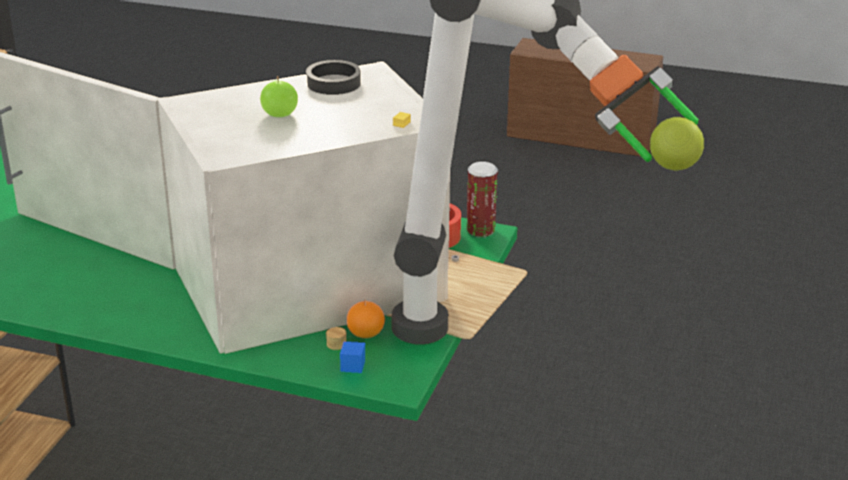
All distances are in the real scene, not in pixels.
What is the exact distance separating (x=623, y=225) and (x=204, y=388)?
1.560 meters

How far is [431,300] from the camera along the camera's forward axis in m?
2.063

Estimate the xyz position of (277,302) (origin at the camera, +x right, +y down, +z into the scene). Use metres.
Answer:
(-0.233, 0.100, 2.050)

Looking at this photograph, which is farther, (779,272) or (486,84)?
(486,84)

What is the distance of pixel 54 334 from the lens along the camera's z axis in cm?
211.7

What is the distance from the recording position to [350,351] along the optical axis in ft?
6.588

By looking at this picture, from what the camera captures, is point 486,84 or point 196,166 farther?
point 486,84

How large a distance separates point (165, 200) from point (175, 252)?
0.102 m

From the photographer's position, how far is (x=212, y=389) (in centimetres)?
351.7

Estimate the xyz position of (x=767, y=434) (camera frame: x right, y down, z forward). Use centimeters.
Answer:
(89.7, 50.8, 336.2)

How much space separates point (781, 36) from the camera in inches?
208.76

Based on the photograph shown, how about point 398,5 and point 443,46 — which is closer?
point 443,46

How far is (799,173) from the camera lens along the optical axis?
463.9 cm

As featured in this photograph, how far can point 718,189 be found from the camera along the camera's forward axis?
14.865 feet

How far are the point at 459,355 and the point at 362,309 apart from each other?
1615 mm

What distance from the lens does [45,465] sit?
127.63 inches

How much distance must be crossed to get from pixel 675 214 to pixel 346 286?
8.169 feet

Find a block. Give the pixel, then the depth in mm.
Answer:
[401, 119], 2014 mm
